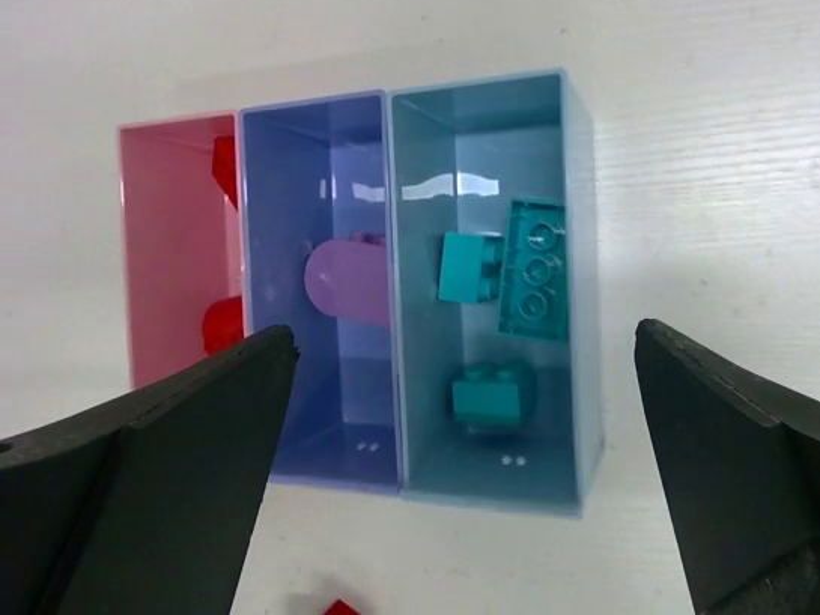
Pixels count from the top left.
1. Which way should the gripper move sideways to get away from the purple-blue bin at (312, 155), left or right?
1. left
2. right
2
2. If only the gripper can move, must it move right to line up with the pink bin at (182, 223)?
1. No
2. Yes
1
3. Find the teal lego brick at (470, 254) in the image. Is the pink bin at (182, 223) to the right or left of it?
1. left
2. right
1
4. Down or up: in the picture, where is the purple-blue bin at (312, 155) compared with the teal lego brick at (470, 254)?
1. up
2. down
1
